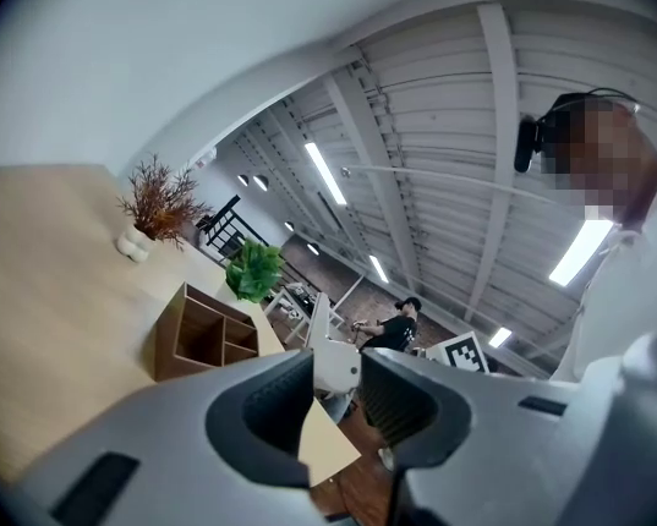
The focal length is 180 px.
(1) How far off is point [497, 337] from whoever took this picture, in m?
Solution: 2.36m from the camera.
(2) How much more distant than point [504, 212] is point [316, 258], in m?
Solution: Around 3.45m, I think.
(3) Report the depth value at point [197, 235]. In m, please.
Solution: The depth is 3.46m.
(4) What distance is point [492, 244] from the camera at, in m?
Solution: It's 1.68m away.
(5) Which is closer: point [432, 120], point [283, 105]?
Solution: The closer one is point [432, 120].
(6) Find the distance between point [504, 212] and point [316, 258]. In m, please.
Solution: I get 4.00m.
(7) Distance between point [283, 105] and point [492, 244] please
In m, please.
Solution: Estimated: 3.94m.
